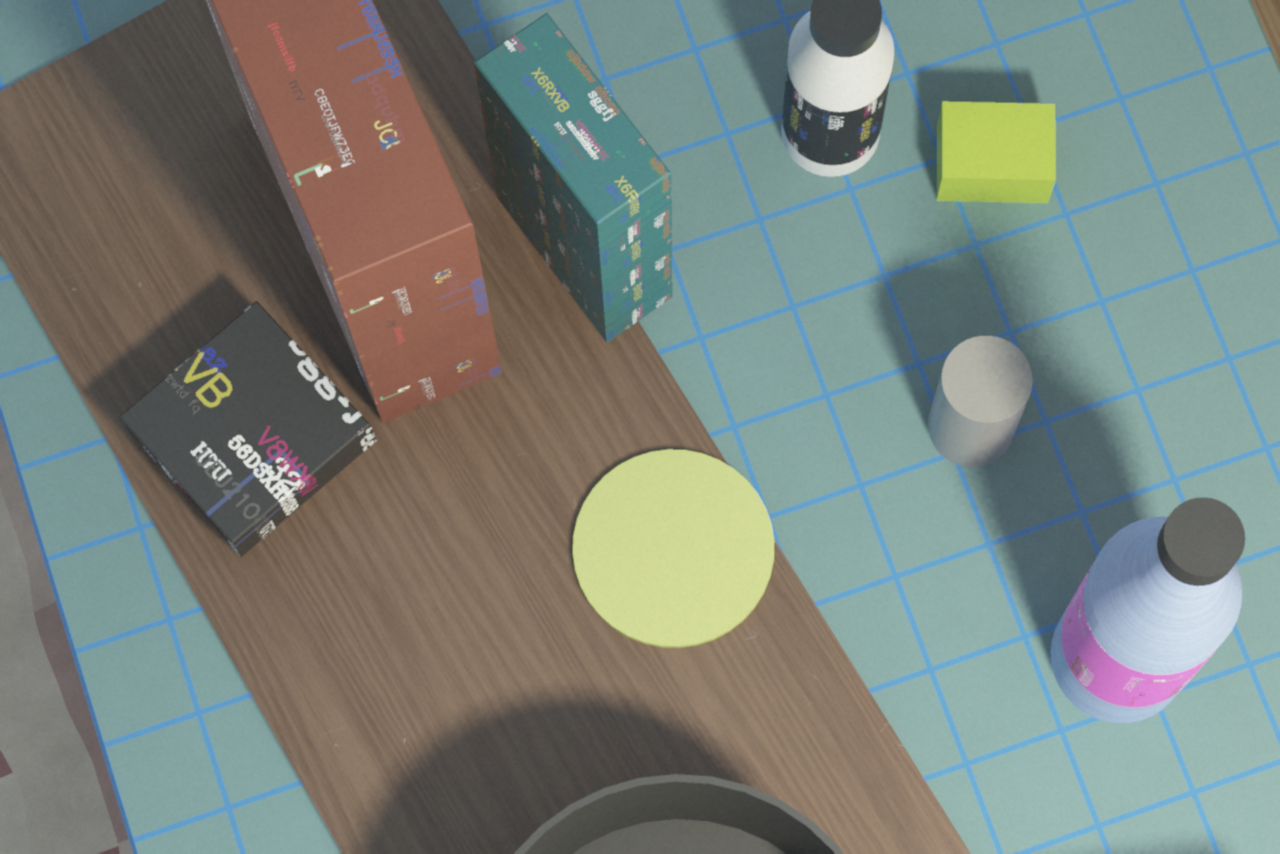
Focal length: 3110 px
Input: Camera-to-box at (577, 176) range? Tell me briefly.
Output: 1.25 metres or so.
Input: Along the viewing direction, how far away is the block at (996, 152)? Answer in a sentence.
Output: It's 1.40 metres away.
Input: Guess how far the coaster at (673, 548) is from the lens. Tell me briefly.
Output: Depth: 1.38 metres.
